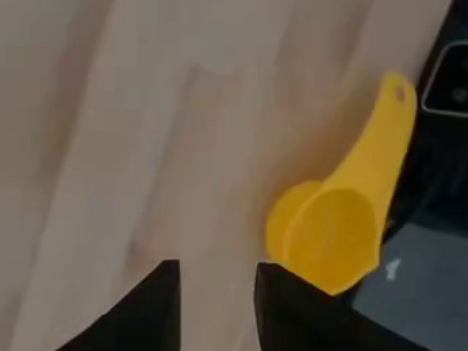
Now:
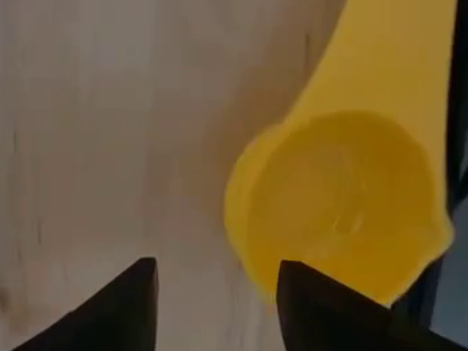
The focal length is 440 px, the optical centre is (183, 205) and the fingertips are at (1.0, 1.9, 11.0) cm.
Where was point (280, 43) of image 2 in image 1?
[324, 131]
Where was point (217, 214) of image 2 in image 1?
[260, 219]
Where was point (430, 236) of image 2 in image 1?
[368, 260]
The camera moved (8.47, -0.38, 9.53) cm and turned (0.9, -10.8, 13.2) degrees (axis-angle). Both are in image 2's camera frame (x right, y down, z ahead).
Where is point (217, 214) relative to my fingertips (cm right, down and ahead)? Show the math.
Match in image 1: (260, 219)
Lens distortion: small
With the camera's turn undone = (260, 219) rotated by (-0.9, 10.8, -13.2) degrees = (351, 198)
Shift in x = 351 − 217 = 134 px
Pixels from centre = 351 − 183 = 168 px
Depth = (focal length × move right − pixels from centre × move ahead) ÷ shift = (440 × 8.47 − 168 × 9.53) ÷ 134 = (3726.8 − 1601.04) ÷ 134 = 2125.76 ÷ 134 = 15.9 cm
Right of the camera = (x − centre x) × depth ÷ focal length = (217 − 183) × 15.9 ÷ 440 = 1.2 cm
Down from the camera = (y − centre y) × depth ÷ focal length = (214 − 205) × 15.9 ÷ 440 = 0.3 cm
From the fingertips = (right, down, depth) − fingertips = (1.2, 0.3, 15.9) − (1.0, 1.9, 11.0) = (0.2, -1.6, 4.9) cm
Would the fingertips close on that exact spot? no
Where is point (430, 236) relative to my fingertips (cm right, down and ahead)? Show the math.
Match in image 1: (368, 260)
Lens distortion: small
With the camera's turn undone = (368, 260) rotated by (-0.9, 10.8, -13.2) degrees = (485, 215)
Shift in x = 485 − 430 = 55 px
Pixels from centre = 485 − 183 = 302 px
Depth = (focal length × move right − pixels from centre × move ahead) ÷ shift = (440 × 8.47 − 302 × 9.53) ÷ 55 = (3726.8 − 2878.06) ÷ 55 = 848.74 ÷ 55 = 15.4 cm
Right of the camera = (x − centre x) × depth ÷ focal length = (430 − 183) × 15.4 ÷ 440 = 8.6 cm
Down from the camera = (y − centre y) × depth ÷ focal length = (236 − 205) × 15.4 ÷ 440 = 1.1 cm
From the fingertips = (right, down, depth) − fingertips = (8.6, 1.1, 15.4) − (1.0, 1.9, 11.0) = (7.6, -0.8, 4.4) cm
Would the fingertips close on that exact spot? no
